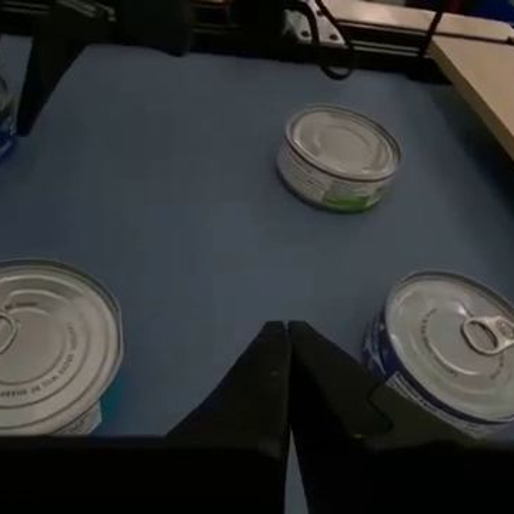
[request] How much does the wrist need to advance for the fingertips to be even with the green-labelled tin at [343, 154] (millimetres)? Roughly is fine. Number only.
[reply] 225
[request] How much does the wrist need to advance for the fingertips to be even with the blue tin at [463, 350] (millimetres)? Roughly is fine. Number only.
[reply] 105
[request] How much does the wrist need to advance for the fingertips to be even with the pull-tab tin at [9, 350] (millimetres)? Roughly is fine. Number only.
[reply] 67
[request] How far do you have to raise or lower the gripper, in its own frame, to point straight at the pull-tab tin at [9, 350] (millimetres)? Roughly is fine. Number only. Use signs: + is down.
[reply] 44
[request] How far laterally do the gripper fingers have to travel to be aligned with the green-labelled tin at [343, 154] (millimetres)? Roughly is fine. Number only. Use signs: + is right.
[reply] 60
[request] Please report the left/right offset of the pull-tab tin at [9, 350] from the gripper. Measure in millimetres. Roughly is fine. Number only. Count right as positive.
[reply] -105
